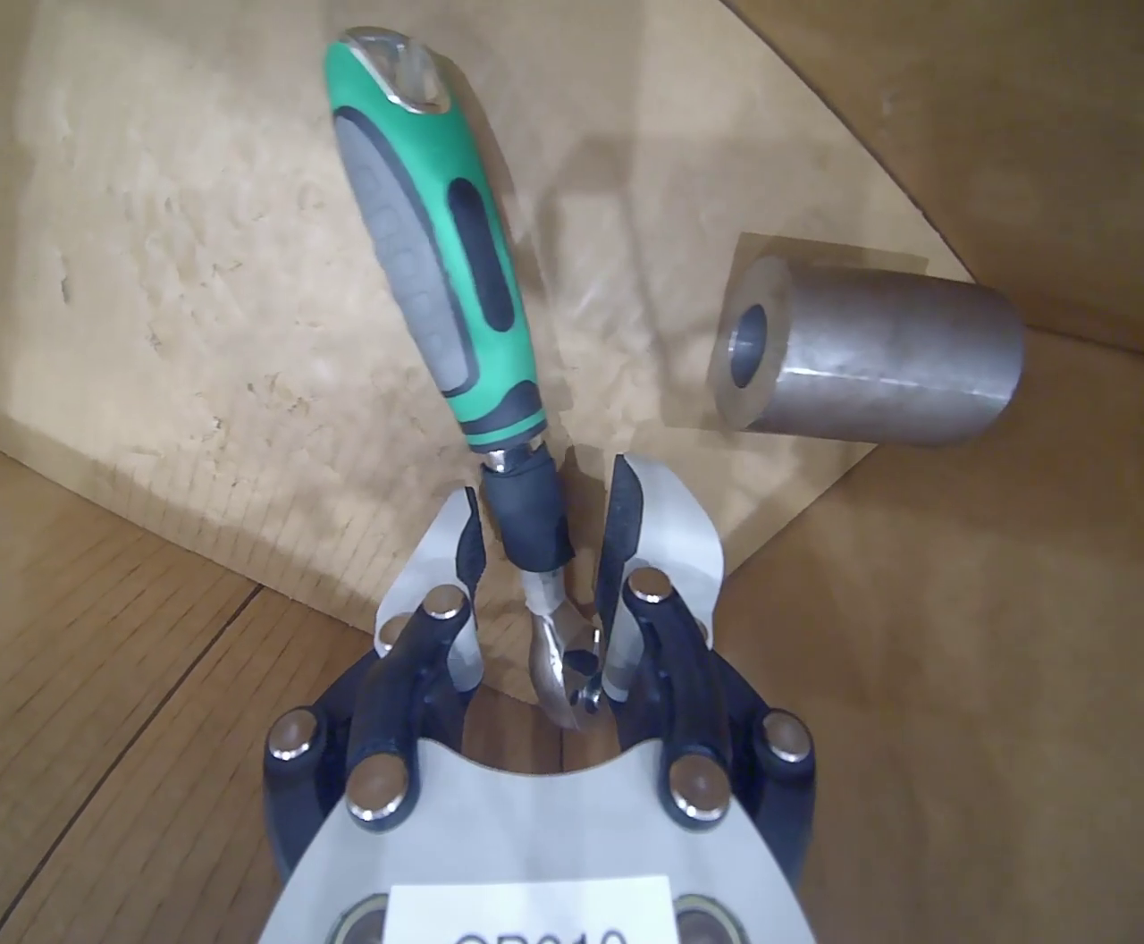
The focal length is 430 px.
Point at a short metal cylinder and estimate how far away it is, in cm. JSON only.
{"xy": [860, 355], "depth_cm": 8.6}
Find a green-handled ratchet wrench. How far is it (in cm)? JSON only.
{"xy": [407, 146], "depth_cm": 7.6}
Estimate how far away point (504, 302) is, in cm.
9.3
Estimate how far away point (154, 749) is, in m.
0.113
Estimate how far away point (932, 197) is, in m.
0.092
